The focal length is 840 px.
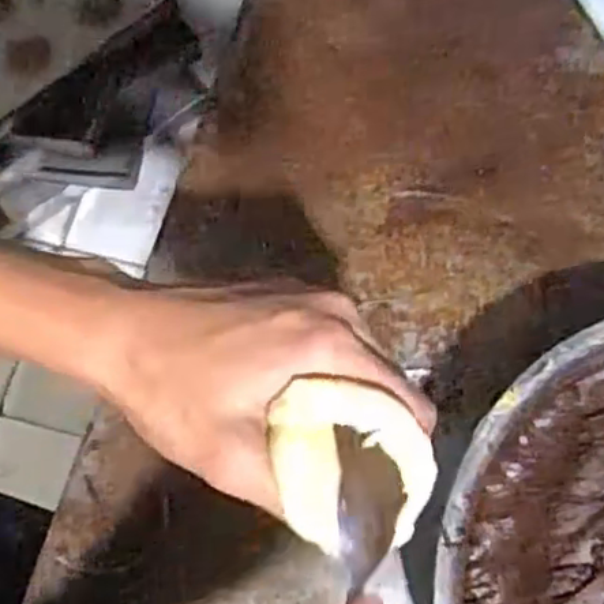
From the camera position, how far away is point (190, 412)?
0.321 metres

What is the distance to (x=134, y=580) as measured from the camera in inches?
24.26

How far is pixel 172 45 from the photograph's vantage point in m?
1.435

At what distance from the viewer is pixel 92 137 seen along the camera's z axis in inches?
57.74

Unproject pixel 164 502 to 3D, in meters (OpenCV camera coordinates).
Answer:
(-0.100, 0.146, 0.627)

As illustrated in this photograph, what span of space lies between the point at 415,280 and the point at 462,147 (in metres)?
0.132

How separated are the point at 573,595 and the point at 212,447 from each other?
294mm

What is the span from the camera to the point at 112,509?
63.1cm

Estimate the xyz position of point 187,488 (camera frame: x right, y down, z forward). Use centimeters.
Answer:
(-8.3, 13.6, 62.7)

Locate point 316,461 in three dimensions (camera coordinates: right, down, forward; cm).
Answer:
(0.6, 5.7, 30.3)

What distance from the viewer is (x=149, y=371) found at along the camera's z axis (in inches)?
13.00

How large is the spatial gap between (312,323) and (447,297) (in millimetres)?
346

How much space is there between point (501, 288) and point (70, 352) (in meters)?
0.408

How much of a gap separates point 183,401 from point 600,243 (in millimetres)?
462

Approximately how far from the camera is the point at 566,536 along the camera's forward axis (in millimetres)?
514

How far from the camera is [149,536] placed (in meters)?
0.624

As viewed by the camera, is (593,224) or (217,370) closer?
(217,370)

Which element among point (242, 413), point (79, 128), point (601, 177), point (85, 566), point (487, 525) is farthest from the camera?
point (79, 128)

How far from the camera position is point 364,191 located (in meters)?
0.694

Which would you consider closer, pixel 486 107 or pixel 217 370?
pixel 217 370

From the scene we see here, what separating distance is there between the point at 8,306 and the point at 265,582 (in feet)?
1.123

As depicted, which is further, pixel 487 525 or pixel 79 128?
pixel 79 128

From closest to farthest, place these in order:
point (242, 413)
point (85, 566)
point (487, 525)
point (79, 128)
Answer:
point (242, 413) < point (487, 525) < point (85, 566) < point (79, 128)
